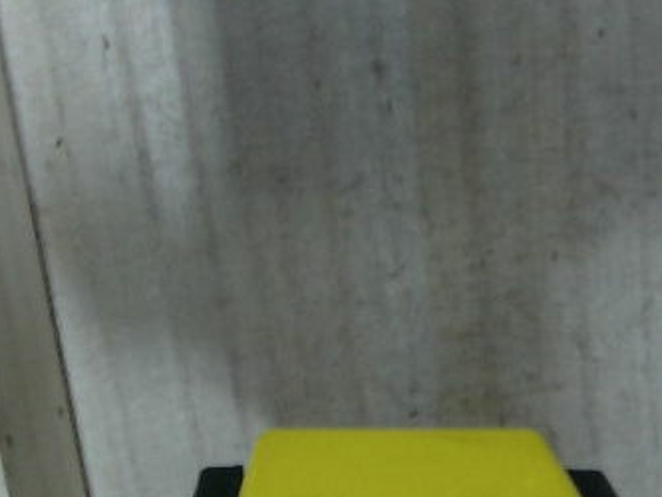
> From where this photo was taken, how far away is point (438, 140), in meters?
It's 0.18 meters away.
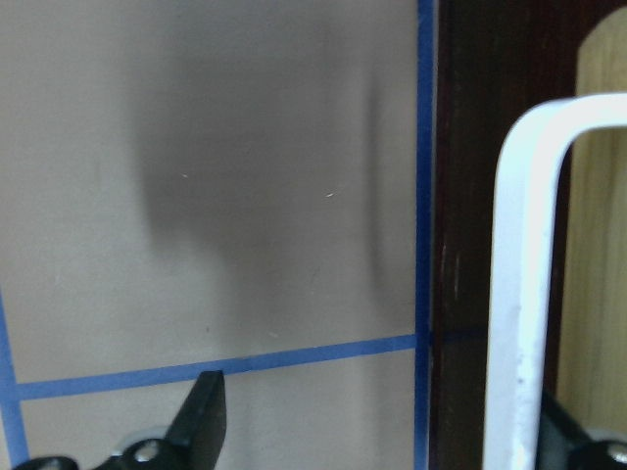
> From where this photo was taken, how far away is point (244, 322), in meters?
It's 0.26 meters away.
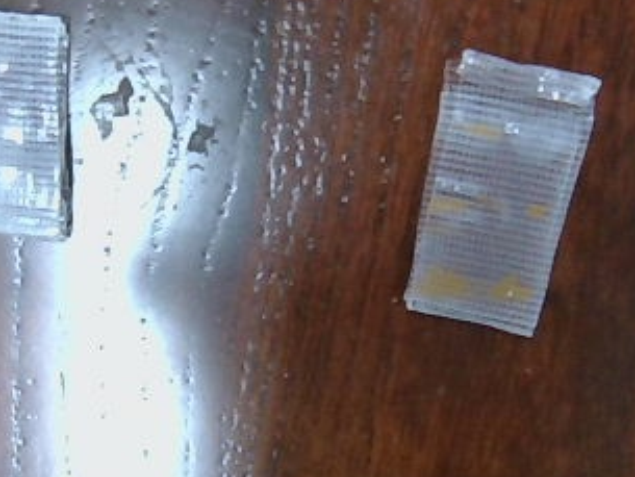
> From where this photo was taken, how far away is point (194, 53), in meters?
It's 0.22 meters away.
